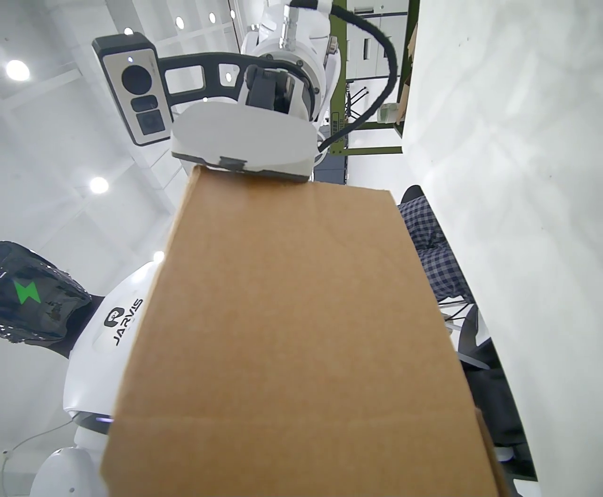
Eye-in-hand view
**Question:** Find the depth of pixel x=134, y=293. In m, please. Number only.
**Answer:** 0.356

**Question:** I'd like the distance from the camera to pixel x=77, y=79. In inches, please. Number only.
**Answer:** 127.2

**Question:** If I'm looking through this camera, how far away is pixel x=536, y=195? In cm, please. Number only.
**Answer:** 18.1

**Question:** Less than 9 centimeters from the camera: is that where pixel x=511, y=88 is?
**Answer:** no

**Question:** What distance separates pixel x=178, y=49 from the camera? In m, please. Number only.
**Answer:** 4.239

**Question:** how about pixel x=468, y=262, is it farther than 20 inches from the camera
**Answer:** no

